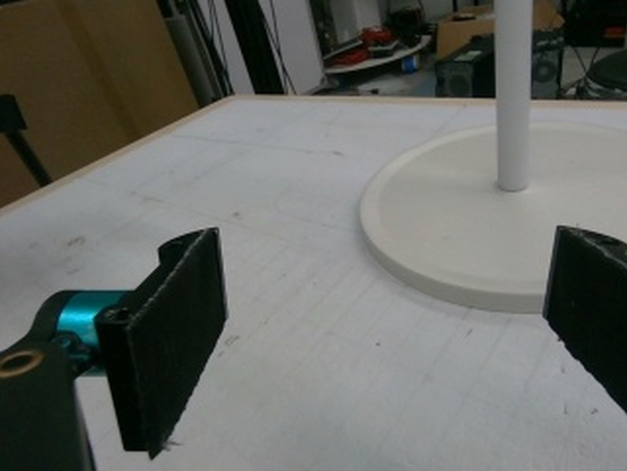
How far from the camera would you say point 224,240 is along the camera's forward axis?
0.334 m

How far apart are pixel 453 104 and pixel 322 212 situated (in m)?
0.220

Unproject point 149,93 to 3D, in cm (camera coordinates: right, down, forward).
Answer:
(-74.3, -64.9, 198.7)

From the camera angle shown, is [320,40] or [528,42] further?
[320,40]

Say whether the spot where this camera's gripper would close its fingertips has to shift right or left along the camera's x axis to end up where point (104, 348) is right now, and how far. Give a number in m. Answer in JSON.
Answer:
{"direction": "left", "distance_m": 0.048}

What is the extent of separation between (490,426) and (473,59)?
5.438 ft

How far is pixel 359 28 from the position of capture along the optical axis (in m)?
2.991

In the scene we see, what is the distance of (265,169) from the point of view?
42.8 cm

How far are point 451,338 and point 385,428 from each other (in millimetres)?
55

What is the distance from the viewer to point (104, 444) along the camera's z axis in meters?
0.206

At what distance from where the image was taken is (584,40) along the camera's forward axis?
2.222m

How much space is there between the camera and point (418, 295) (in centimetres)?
23.0

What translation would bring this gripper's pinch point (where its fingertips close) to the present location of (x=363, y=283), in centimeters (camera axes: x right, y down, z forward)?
(1.4, 2.2, 13.8)

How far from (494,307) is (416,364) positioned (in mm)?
50

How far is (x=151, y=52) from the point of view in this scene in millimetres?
1949

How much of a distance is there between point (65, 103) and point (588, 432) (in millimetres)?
2039

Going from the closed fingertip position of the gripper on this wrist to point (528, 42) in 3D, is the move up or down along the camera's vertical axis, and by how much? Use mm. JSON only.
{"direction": "up", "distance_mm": 111}

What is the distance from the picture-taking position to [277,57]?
59.31 inches

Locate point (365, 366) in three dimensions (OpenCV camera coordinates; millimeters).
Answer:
(25, 62, 202)

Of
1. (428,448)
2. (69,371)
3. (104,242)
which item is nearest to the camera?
(69,371)

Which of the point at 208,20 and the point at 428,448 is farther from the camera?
the point at 208,20

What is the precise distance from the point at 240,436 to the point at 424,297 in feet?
0.374

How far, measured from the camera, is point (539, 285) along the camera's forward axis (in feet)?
0.646

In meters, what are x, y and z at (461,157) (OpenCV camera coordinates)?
(0.114, -0.059, 0.320)

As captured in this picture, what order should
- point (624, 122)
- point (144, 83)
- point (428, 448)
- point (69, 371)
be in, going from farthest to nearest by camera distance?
1. point (144, 83)
2. point (624, 122)
3. point (428, 448)
4. point (69, 371)

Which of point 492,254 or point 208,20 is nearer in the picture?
point 492,254

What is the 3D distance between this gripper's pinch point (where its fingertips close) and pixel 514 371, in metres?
0.109
